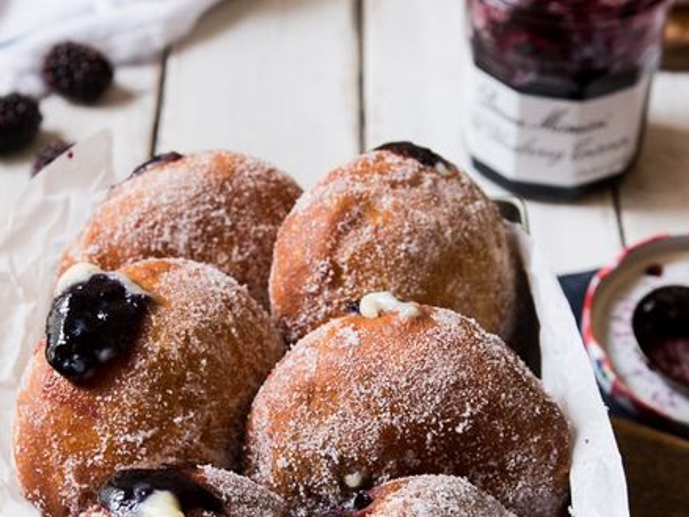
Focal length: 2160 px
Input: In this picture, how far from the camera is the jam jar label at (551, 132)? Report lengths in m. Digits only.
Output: 0.776
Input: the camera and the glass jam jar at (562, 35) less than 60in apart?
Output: yes
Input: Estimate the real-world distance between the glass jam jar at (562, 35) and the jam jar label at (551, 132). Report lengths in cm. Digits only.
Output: 4.8
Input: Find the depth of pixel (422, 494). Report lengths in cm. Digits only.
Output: 50.8
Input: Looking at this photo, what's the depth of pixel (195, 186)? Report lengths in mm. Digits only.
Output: 587
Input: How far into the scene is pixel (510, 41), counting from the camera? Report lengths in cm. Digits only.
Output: 74.9
